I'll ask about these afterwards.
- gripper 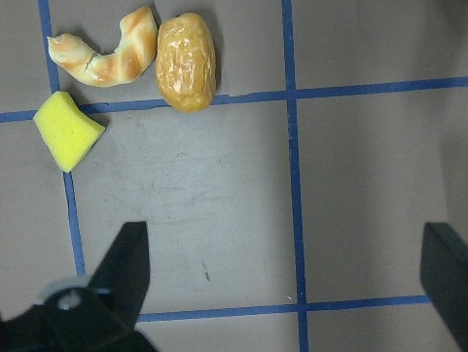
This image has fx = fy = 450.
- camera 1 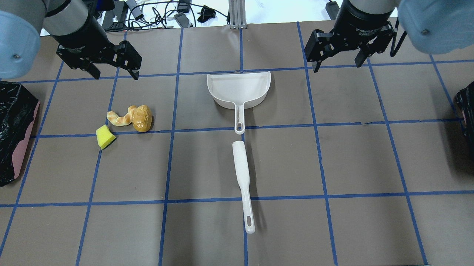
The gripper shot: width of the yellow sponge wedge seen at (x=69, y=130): 6.1 cm
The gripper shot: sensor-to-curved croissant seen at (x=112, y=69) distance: 42.0 cm
